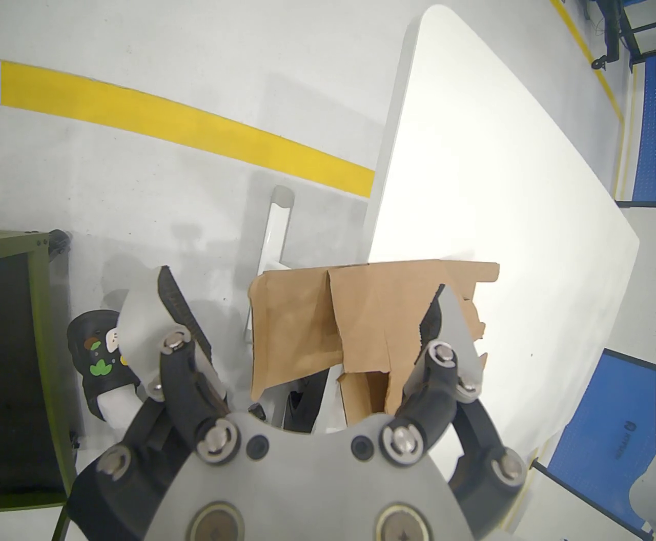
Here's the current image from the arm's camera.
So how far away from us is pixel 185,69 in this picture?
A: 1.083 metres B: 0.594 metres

B

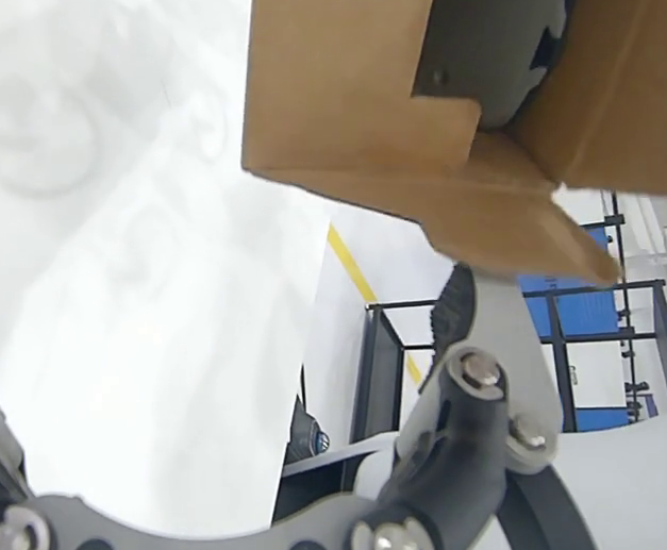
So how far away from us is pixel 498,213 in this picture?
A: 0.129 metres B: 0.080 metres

A

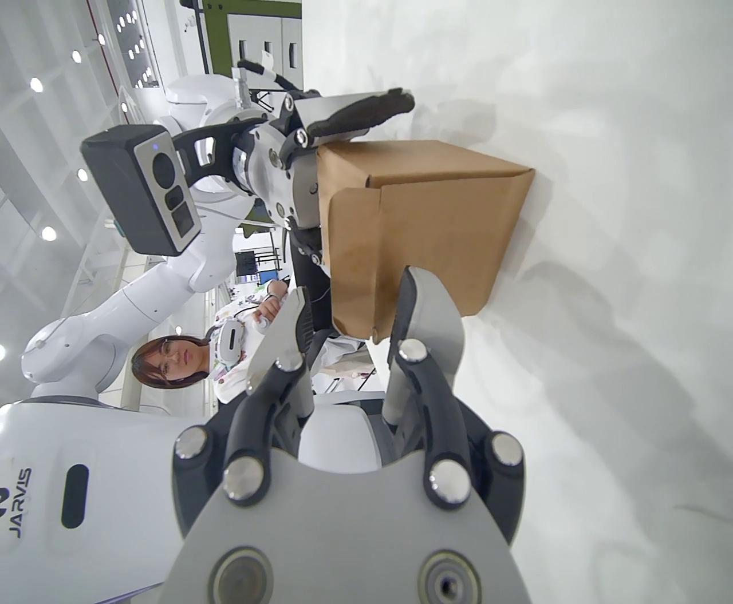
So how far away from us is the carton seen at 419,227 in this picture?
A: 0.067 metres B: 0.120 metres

B

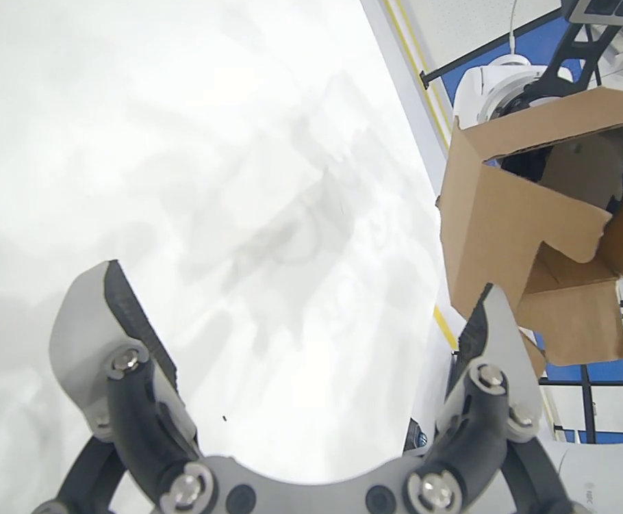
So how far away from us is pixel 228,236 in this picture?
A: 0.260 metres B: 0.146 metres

A

